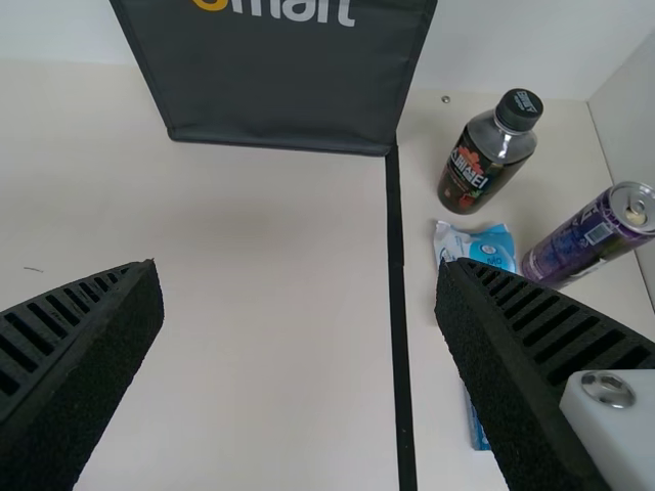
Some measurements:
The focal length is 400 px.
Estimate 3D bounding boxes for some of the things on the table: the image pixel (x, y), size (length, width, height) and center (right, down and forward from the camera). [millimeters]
dark plastic bottle: [495, 143]; [63, 56, 160]; [173, -90, 445] mm

